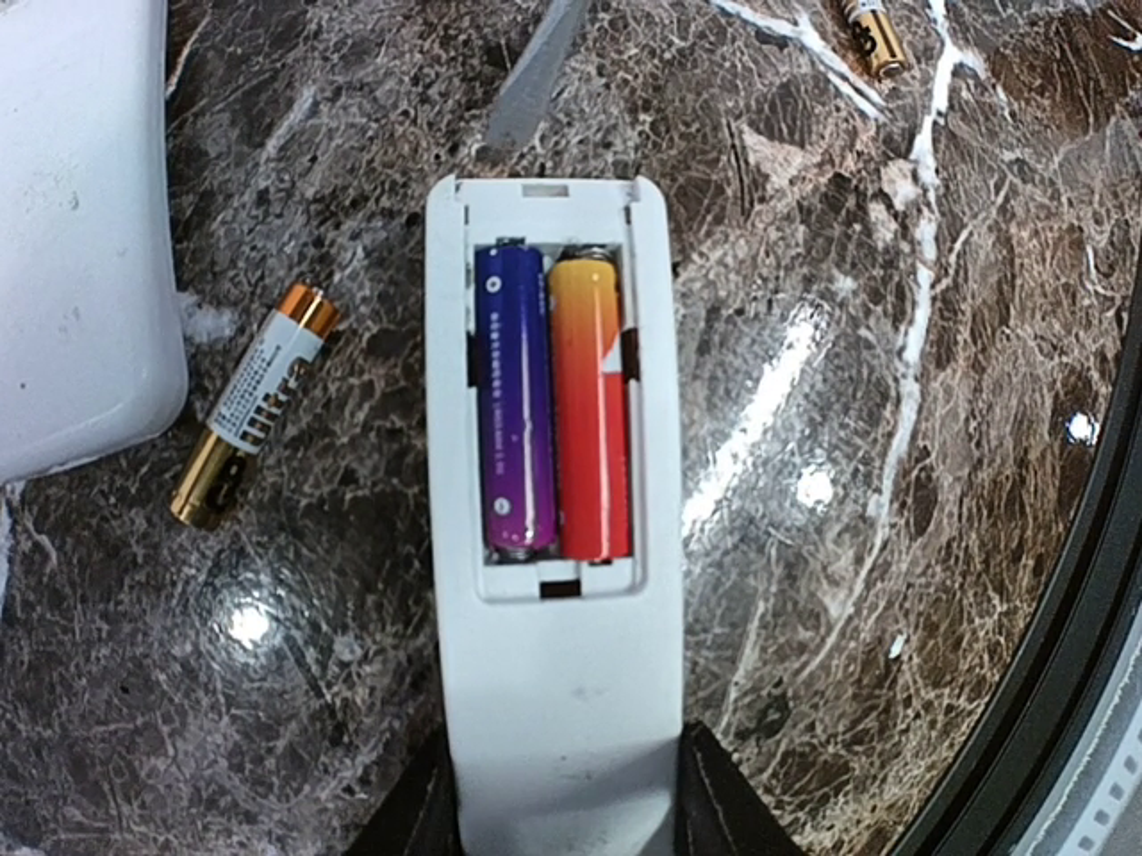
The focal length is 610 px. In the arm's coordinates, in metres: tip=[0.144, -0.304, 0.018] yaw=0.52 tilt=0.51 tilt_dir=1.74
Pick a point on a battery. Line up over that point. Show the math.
Battery: at (295, 330)
Spot straight below the gripper: (570, 754)
Gap right in the image ≈ -0.043 m
Gap up in the image ≈ 0.070 m
Image right, in the arm's axes = (cos(yaw), sin(yaw)) = (cos(0.52), sin(0.52)) = (0.868, 0.497)
Image up, in the arm's axes = (-sin(yaw), cos(yaw)) = (-0.497, 0.868)
Move = gap right * image right + gap up * image up = -0.043 * (0.868, 0.497) + 0.070 * (-0.497, 0.868) = (-0.072, 0.039) m
Target = tip + move = (0.144, -0.304) + (-0.072, 0.039) = (0.072, -0.265) m
Length of the move = sqrt((-0.072)^2 + 0.039^2) = 0.082 m
Lined up to begin with (within 0.02 m)? 0.082 >= 0.02, so no
